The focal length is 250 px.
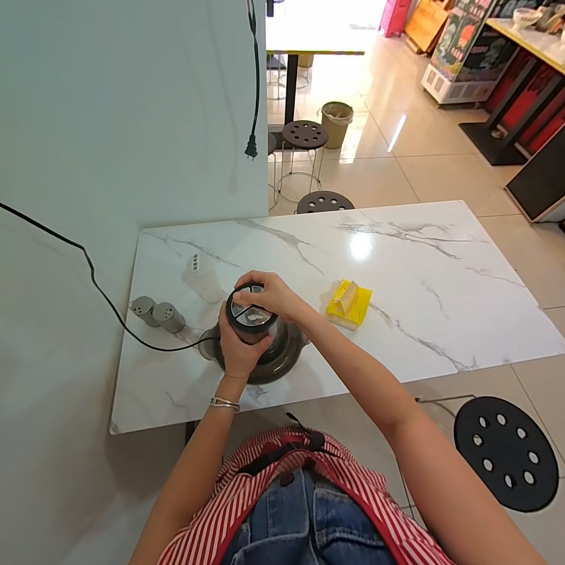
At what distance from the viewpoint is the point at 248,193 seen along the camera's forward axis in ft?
2.50

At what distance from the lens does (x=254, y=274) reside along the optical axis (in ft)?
1.33

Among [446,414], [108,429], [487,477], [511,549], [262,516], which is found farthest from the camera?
[446,414]

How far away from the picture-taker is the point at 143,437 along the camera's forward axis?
558mm

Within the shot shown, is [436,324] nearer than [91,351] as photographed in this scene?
No

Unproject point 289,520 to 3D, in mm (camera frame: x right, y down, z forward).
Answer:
(7, 227, 238)

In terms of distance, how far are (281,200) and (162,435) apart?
1.65 metres

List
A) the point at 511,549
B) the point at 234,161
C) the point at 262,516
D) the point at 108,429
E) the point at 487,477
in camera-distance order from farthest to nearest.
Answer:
the point at 487,477 > the point at 234,161 > the point at 108,429 > the point at 262,516 > the point at 511,549

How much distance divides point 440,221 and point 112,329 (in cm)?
107.6

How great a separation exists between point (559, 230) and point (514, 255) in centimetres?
41.5

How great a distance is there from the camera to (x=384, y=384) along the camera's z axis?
324mm

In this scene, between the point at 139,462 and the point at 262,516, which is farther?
the point at 139,462

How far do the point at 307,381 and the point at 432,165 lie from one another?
2.51 m

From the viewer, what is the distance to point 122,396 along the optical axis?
22.90 inches

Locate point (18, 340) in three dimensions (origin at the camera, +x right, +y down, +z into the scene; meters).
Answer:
(-0.420, 0.091, 0.399)

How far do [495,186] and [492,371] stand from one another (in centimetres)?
156.8

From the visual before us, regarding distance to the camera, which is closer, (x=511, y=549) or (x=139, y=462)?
(x=511, y=549)

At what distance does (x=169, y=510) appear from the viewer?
301 mm

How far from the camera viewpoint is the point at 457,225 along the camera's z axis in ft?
2.88

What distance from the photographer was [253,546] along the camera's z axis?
0.617ft

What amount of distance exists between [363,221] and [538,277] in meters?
1.59

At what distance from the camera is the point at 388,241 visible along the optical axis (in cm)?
84.3

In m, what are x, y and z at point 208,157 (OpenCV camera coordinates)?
(-0.198, -0.334, 0.666)
